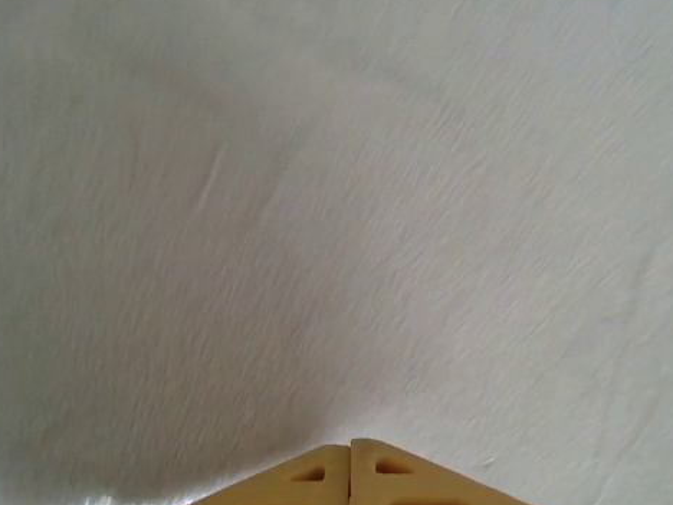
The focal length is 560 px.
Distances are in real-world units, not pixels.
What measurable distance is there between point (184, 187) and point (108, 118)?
0.014m

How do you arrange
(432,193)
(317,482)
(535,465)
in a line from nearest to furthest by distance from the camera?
(317,482) → (432,193) → (535,465)

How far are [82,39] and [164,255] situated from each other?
3.1 cm

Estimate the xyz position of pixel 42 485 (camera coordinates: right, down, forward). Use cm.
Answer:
(-4.6, 3.6, 8.6)

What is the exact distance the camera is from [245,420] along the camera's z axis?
95mm

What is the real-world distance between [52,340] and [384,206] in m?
0.055

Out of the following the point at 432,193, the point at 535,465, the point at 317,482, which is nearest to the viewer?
the point at 317,482

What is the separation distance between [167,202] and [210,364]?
0.089 feet

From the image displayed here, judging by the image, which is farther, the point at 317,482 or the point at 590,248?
the point at 590,248

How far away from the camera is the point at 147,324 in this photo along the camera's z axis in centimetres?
8.6

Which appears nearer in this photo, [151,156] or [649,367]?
[151,156]

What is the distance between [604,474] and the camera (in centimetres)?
12.9

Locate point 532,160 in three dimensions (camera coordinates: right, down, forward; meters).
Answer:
(0.036, -0.017, 0.103)

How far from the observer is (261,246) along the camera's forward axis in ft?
0.293

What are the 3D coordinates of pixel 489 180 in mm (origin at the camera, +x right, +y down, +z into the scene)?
(28, -13, 101)

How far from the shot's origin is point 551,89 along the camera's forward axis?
10.1cm

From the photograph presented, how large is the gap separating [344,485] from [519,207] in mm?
59

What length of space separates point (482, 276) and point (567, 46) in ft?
0.145

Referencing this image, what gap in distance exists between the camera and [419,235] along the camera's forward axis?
9.8 cm

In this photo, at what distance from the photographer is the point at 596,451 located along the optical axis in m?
0.126

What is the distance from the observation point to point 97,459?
0.289 ft

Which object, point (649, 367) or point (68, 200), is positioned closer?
point (68, 200)

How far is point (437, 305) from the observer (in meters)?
0.103
